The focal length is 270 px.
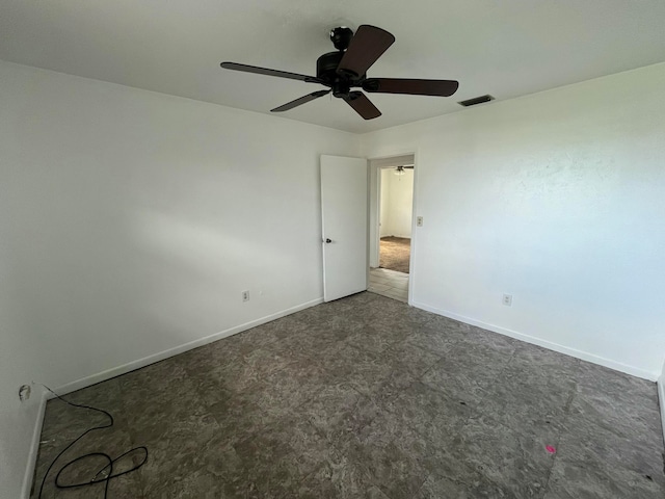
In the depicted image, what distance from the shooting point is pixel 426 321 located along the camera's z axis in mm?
3256

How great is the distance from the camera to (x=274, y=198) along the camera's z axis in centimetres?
317

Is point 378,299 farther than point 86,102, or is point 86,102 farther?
point 378,299

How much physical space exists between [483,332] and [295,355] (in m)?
2.10

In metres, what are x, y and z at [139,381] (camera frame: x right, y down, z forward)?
(-1.63, 1.11, 2.26)

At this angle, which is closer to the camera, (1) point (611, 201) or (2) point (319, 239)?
(1) point (611, 201)

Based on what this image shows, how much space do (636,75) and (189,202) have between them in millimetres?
3797

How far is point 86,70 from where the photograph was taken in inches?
73.8

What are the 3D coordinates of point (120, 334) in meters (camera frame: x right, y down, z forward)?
(-1.84, 0.73, 2.31)

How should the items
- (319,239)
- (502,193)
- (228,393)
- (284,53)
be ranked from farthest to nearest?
(319,239) > (502,193) > (228,393) > (284,53)

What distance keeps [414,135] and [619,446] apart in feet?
10.6

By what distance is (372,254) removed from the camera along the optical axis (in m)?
5.73

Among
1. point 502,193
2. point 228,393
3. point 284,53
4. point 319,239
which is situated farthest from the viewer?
point 319,239

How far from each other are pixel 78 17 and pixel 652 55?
3.48 meters

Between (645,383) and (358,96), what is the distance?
3.17 meters

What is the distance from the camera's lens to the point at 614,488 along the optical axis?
54.7 inches

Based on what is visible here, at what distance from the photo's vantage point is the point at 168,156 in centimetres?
240

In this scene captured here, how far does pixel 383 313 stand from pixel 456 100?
2517 millimetres

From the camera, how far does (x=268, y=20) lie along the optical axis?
4.59 ft

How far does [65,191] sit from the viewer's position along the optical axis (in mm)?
1987

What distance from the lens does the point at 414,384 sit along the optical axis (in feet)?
7.12

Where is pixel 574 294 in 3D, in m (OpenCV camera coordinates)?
(2.24, 0.42, 2.47)

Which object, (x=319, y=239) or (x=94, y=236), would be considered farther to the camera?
(x=319, y=239)
